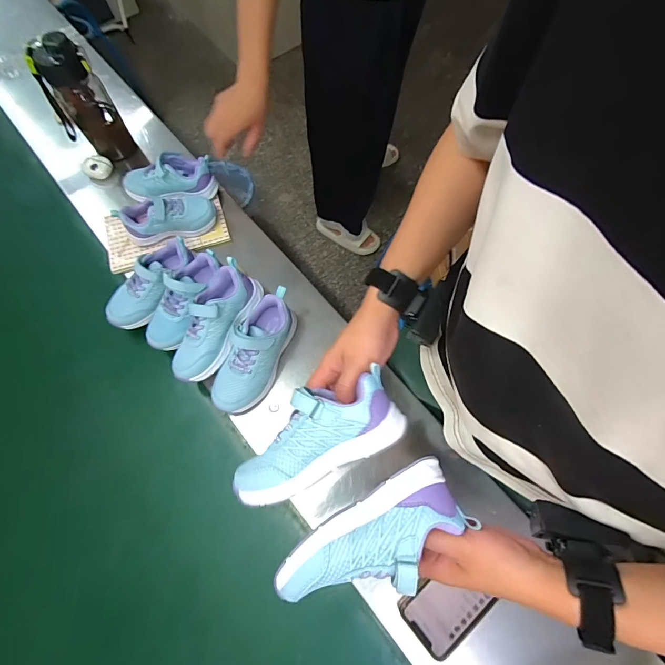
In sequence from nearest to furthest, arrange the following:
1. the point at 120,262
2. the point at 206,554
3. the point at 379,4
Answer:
the point at 206,554 < the point at 120,262 < the point at 379,4

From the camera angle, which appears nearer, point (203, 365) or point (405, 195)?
point (203, 365)

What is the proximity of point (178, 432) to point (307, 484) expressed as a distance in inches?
13.55

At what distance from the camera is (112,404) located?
0.617m

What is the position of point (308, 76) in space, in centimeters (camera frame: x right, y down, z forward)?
(-5.2, -54.8, 78.8)

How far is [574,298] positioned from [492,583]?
0.235 metres

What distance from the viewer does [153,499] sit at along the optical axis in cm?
54.3

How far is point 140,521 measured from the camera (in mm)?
530

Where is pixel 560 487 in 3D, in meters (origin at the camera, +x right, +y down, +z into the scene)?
(0.195, 0.133, 0.315)

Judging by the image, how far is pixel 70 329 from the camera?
0.676 meters

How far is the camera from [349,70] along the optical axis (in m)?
0.790

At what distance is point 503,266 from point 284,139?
176.9cm

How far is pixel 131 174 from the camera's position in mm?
667

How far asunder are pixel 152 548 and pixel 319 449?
36.8 cm

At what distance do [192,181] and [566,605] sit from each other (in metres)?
0.737

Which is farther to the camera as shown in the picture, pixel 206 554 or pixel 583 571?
pixel 206 554

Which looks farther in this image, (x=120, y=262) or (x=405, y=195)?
(x=405, y=195)

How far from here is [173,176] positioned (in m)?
0.643

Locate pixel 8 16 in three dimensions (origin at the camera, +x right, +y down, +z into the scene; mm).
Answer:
(-866, -845, 982)

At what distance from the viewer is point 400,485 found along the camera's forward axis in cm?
31.0

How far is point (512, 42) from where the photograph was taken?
0.703 feet

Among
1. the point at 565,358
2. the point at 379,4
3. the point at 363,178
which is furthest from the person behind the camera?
the point at 363,178

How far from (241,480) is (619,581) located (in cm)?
30.5
